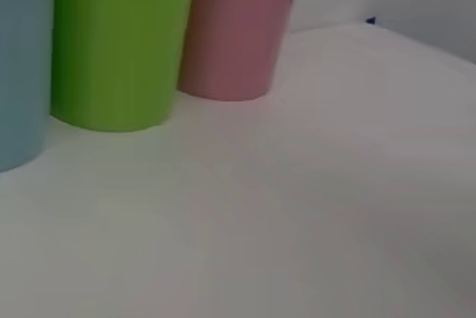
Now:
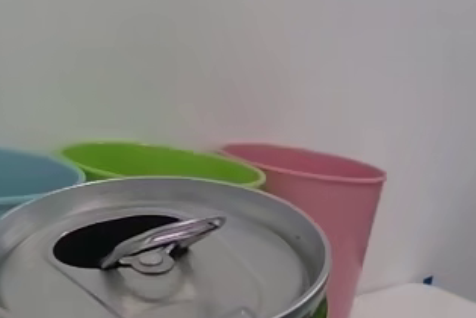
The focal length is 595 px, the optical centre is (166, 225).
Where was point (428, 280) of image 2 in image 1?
[371, 21]
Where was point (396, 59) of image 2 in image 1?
out of view
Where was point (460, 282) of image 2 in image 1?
[400, 25]
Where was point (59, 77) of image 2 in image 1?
out of view
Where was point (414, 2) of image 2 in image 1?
out of view
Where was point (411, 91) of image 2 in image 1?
out of view
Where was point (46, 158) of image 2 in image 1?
out of view
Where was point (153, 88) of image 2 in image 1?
out of view
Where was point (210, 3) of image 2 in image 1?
out of view
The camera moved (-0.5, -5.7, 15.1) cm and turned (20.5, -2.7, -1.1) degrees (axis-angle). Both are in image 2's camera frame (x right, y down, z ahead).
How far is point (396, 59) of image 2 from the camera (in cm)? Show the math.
Same point in image 1: out of view, so can't triangulate
Depth by eye: about 74.5 cm
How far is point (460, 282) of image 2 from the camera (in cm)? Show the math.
Same point in image 1: (400, 25)
Lens distortion: small
Corrected for the turn = (400, 25) rotated by (-20.5, 2.7, 1.1) degrees = (422, 248)
Shift in x = 422 - 460 = -38 px
Pixels from centre = 422 - 166 = 256 px
Depth = (focal length * move right - pixels from centre * move ahead) / shift = (595 * (-0.5) - 256 * 15.1) / (-38) = (-297.5 - 3865.6) / (-38) = -4163.1 / (-38) = 109.6 cm
